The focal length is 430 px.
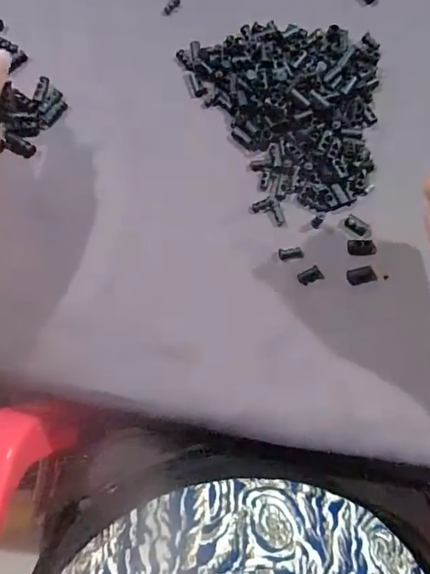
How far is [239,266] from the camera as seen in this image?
0.330 metres

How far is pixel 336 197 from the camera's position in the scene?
0.341 meters

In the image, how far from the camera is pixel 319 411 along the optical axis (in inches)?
11.91

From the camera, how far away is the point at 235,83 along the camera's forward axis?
1.186 feet

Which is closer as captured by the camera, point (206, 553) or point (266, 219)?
point (206, 553)

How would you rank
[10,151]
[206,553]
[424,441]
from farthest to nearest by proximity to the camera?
[10,151], [424,441], [206,553]

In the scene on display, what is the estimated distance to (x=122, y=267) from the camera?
13.05 inches

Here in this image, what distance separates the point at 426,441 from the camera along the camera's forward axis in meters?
0.303

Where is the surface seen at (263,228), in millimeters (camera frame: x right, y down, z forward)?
(38, -46, 340)

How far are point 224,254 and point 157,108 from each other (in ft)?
0.478

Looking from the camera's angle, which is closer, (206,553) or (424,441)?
(206,553)

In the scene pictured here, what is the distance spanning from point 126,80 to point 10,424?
30.6cm

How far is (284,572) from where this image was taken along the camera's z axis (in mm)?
267

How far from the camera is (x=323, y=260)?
335 mm

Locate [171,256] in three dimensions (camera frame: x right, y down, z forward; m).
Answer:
(-0.033, -0.023, 0.330)

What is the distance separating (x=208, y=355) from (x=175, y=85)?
0.235m

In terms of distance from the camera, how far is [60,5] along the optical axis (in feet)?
1.323

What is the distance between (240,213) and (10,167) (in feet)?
0.638

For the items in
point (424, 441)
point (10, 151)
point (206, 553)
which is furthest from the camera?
point (10, 151)

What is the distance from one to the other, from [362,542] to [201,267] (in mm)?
221

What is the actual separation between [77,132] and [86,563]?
12.94 inches

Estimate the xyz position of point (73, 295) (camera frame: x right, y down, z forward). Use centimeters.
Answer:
(-10.7, 0.7, 32.8)
